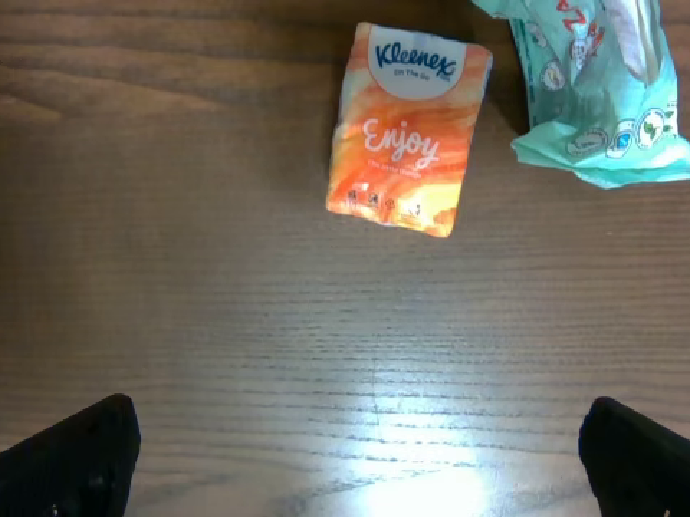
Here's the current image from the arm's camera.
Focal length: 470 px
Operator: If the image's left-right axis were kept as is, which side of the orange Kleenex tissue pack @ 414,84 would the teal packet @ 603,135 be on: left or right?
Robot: right
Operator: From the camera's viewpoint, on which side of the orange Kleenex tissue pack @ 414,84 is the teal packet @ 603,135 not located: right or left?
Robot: left
